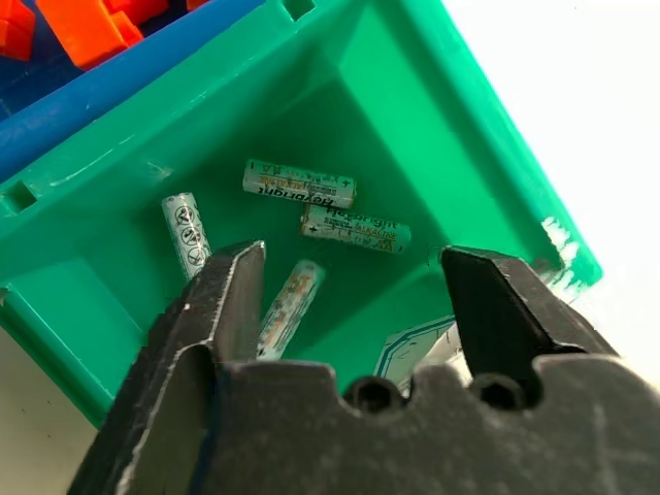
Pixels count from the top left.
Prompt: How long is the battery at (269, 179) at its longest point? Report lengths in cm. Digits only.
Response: 4.6

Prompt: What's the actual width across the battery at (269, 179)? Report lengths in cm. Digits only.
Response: 1.2

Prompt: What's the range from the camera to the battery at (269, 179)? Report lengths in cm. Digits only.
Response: 16.7

